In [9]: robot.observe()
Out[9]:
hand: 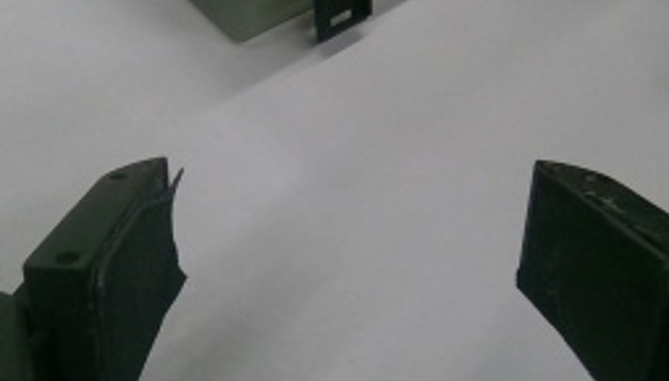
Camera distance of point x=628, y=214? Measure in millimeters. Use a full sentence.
The photo places point x=628, y=214 at a depth of 83 mm.
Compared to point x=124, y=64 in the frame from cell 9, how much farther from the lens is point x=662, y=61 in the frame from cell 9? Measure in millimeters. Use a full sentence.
Taking point x=124, y=64 in the frame from cell 9 as the reference, point x=662, y=61 in the frame from cell 9 is farther away by 99 mm.
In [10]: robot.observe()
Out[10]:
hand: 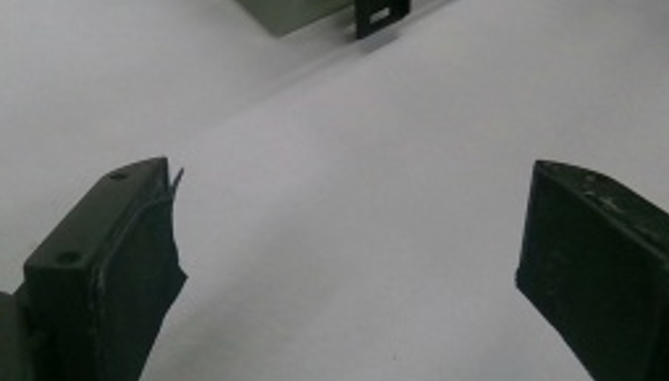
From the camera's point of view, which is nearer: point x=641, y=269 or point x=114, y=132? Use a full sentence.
Looking at point x=641, y=269 and point x=114, y=132, what sits nearer the lens is point x=641, y=269.
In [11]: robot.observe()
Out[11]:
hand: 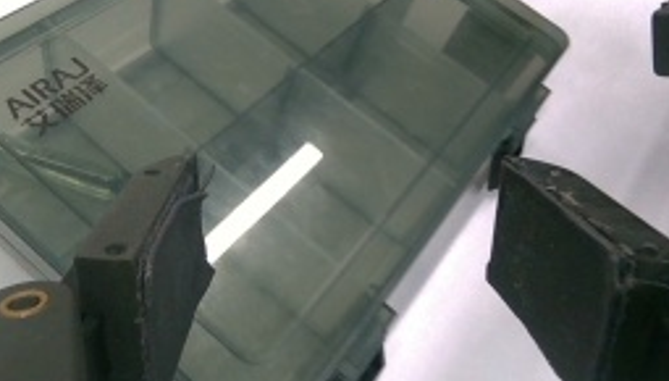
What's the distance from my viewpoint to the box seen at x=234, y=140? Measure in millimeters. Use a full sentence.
From where the picture was taken, the box seen at x=234, y=140 is about 166 mm away.
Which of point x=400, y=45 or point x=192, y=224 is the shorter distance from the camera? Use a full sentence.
Looking at point x=400, y=45 and point x=192, y=224, the camera sits closer to point x=192, y=224.
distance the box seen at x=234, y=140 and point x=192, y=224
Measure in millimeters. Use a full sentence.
Measured in 3D, the distance from the box seen at x=234, y=140 to point x=192, y=224 is 72 mm.
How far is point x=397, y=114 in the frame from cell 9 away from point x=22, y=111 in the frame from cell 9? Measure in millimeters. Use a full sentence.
The actual distance between point x=397, y=114 in the frame from cell 9 and point x=22, y=111 in the frame from cell 9 is close to 122 mm.
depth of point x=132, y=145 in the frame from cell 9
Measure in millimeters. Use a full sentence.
Looking through the camera, point x=132, y=145 in the frame from cell 9 is about 164 mm away.
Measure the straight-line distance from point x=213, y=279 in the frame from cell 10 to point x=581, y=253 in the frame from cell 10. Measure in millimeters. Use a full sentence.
Between point x=213, y=279 in the frame from cell 10 and point x=581, y=253 in the frame from cell 10, the distance is 89 mm.
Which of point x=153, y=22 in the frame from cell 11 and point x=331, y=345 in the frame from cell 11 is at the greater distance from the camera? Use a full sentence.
Comparing point x=153, y=22 in the frame from cell 11 with point x=331, y=345 in the frame from cell 11, the object at greater depth is point x=153, y=22 in the frame from cell 11.
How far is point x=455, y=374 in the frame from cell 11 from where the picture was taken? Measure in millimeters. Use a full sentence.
The z-distance from the camera to point x=455, y=374 in the frame from cell 11 is 193 mm.
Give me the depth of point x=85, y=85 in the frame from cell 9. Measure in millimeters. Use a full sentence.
The distance from the camera to point x=85, y=85 in the frame from cell 9 is 170 mm.
